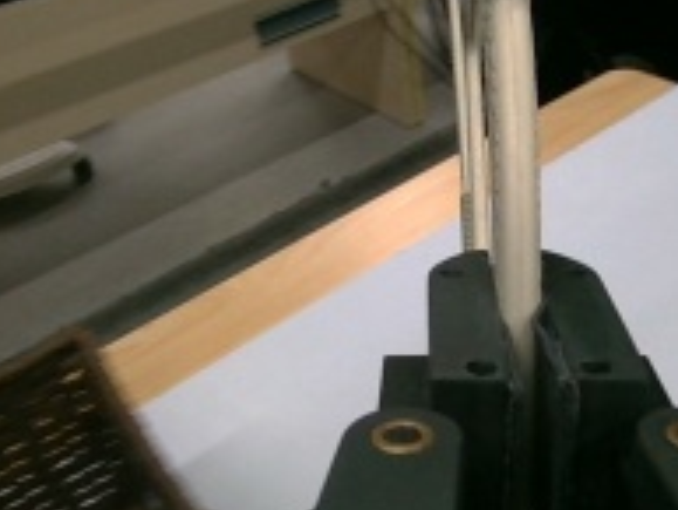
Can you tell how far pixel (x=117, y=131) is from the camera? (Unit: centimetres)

About 218.5 cm from the camera.

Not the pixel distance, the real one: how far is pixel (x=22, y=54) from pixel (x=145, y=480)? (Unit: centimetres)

Somewhere around 116.4 cm.

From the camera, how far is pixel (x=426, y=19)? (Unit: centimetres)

181.8 cm or so.

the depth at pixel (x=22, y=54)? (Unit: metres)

Its depth is about 1.391 m.

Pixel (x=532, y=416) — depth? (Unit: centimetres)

8.8 cm.

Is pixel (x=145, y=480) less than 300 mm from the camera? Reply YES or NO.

NO.

